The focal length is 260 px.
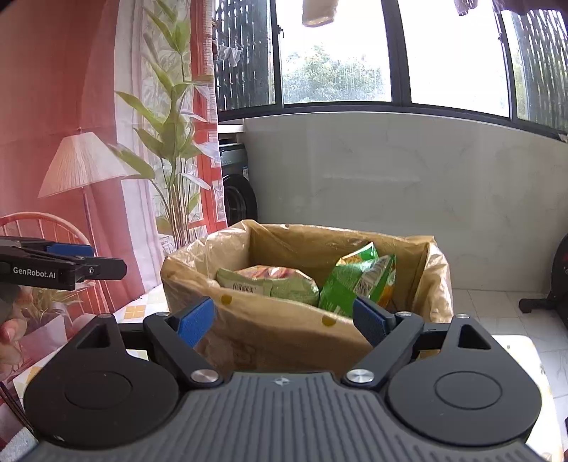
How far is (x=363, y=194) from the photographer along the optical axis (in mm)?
1386

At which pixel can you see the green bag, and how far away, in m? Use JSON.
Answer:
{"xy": [359, 280], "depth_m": 0.253}

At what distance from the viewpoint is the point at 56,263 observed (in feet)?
0.45

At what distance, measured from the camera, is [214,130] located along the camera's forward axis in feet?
2.67

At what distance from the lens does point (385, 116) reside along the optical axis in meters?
1.20

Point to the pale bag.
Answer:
(269, 282)

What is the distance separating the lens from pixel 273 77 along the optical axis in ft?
4.73

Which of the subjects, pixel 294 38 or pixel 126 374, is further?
pixel 294 38

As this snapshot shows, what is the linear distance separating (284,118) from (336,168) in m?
0.41

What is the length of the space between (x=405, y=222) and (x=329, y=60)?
104.5 cm

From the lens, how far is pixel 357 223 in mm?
1455

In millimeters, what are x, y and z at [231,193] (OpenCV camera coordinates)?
(-269, -225, 1375)

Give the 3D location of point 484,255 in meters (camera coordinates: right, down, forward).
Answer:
(1.184, 0.117, 1.222)

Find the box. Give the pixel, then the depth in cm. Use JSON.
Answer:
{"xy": [277, 337], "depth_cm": 20.5}

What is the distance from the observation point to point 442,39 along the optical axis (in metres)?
1.00

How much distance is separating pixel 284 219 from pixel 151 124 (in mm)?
1086

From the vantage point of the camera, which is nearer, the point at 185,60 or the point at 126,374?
the point at 126,374

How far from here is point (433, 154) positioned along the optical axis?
1167mm

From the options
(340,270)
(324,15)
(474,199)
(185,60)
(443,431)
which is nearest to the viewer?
(443,431)

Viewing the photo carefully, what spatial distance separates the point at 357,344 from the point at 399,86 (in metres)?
1.52
